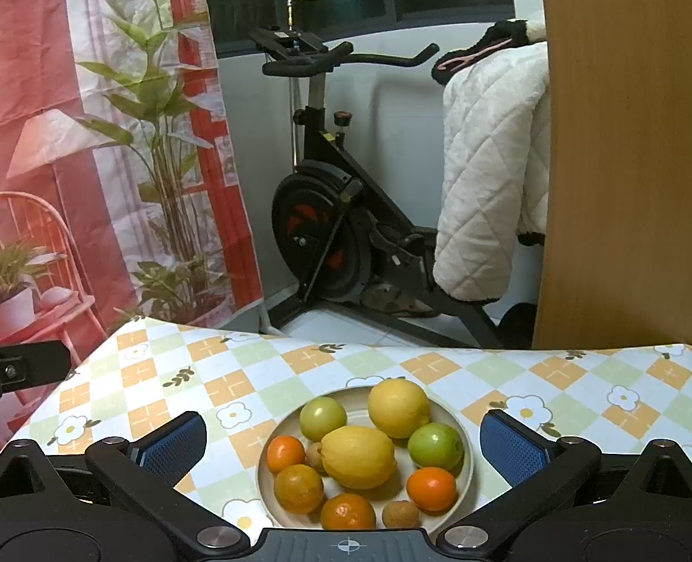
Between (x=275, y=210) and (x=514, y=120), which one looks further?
(x=275, y=210)

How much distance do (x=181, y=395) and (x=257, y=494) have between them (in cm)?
19.9

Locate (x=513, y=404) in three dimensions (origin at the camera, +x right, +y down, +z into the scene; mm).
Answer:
(181, 131, 416)

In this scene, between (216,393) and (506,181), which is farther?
(506,181)

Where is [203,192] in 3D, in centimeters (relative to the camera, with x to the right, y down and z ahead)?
(-39.0, -24.9, 109.8)

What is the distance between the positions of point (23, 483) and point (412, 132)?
1.416 m

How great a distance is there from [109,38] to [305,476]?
103.1 cm

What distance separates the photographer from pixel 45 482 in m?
0.057

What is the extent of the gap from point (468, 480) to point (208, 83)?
110.0cm

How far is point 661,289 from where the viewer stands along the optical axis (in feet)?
1.520

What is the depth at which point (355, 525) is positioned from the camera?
27.8 centimetres

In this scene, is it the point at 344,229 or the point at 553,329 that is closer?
the point at 553,329

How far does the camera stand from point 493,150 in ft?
2.249

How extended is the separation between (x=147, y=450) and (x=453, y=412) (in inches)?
13.68

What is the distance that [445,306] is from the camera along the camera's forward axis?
1.186 m

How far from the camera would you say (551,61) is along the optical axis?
45.2 cm

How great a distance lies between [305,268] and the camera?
151.9 cm

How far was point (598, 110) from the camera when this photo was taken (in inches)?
17.19

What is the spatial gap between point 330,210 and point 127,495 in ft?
4.173

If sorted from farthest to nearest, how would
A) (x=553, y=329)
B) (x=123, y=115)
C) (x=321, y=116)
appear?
(x=321, y=116) > (x=123, y=115) > (x=553, y=329)

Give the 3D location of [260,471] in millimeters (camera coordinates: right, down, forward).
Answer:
(-79, 173, 351)

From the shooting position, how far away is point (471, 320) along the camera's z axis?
44.49 inches

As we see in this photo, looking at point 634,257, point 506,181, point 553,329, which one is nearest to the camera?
point 634,257
